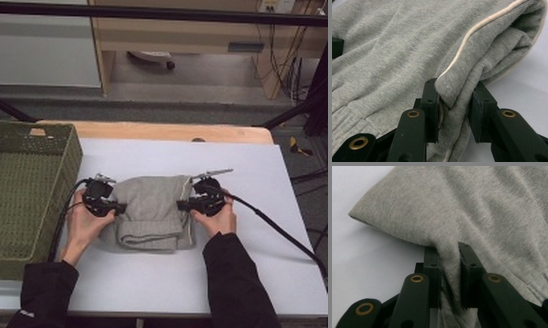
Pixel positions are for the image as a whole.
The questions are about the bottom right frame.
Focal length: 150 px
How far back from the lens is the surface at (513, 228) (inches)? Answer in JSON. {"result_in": 4.2}
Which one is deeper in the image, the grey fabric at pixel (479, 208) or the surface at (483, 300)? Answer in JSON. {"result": "grey fabric at pixel (479, 208)"}
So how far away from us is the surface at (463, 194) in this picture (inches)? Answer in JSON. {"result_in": 4.5}
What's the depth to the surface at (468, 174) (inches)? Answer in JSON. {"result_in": 4.8}
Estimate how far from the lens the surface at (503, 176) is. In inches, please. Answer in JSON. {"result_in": 5.3}
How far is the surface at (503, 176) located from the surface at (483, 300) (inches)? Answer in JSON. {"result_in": 4.4}
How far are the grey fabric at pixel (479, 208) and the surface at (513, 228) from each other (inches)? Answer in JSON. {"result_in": 1.1}
